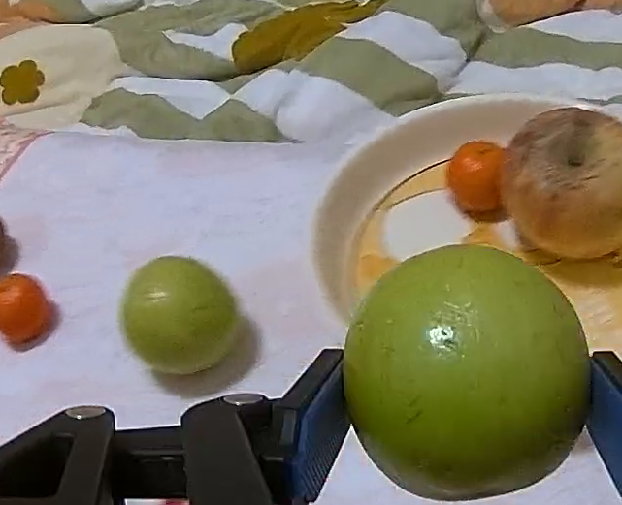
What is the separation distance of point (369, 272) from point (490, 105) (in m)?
0.12

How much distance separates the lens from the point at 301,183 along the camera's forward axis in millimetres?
418

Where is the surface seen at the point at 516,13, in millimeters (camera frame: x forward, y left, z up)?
(829, -246, 294)

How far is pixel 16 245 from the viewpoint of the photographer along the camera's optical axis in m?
0.43

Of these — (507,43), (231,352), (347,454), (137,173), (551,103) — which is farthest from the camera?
(507,43)

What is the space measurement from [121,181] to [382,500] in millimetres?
266

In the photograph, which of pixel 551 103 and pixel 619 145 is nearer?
pixel 619 145

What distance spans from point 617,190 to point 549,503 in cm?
13.7

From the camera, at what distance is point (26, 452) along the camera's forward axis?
0.09 meters

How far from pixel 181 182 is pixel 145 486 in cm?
35.3

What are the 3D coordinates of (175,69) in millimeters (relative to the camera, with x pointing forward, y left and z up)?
(871, 173, 221)

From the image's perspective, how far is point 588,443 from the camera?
27.6 centimetres

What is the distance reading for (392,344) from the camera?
0.394 ft

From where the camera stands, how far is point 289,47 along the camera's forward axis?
0.83m

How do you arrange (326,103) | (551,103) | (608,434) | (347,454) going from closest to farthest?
(608,434), (347,454), (551,103), (326,103)

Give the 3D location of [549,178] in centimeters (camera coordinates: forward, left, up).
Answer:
(30.3, -10.4, 3.2)

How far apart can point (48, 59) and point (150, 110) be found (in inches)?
8.17

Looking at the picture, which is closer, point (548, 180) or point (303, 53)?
point (548, 180)

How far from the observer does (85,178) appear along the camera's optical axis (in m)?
0.46

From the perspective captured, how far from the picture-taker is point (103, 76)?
2.912 ft

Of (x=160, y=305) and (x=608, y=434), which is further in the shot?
(x=160, y=305)

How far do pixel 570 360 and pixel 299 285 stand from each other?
0.26m

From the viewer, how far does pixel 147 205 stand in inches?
16.95
